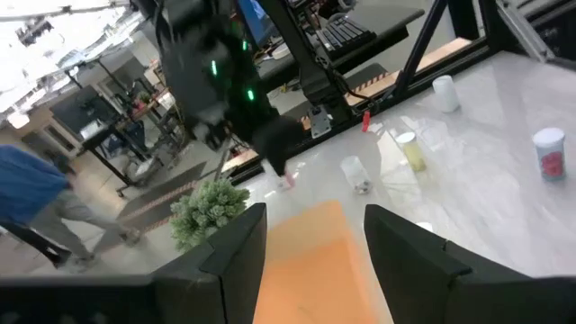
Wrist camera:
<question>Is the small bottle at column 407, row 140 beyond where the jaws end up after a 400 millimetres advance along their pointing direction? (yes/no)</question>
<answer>no</answer>
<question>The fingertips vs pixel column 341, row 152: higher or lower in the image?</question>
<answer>lower</answer>
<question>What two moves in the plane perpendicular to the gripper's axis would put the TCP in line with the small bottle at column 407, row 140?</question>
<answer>right by 6.4 inches, then down by 2.3 inches</answer>
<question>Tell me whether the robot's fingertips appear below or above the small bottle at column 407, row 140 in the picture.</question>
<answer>below</answer>
